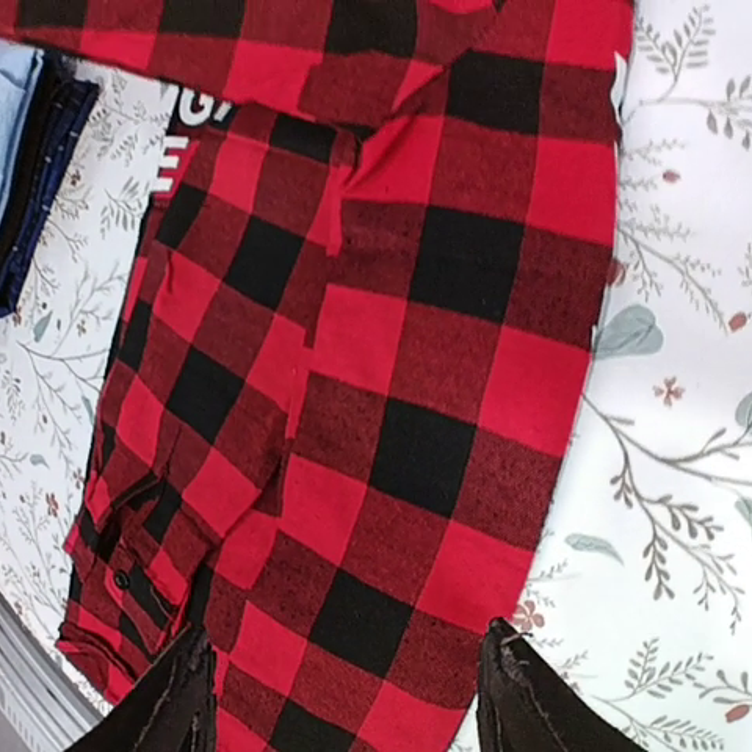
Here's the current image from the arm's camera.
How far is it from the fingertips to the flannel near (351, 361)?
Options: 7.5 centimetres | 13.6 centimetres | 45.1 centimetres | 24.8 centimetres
13.6 centimetres
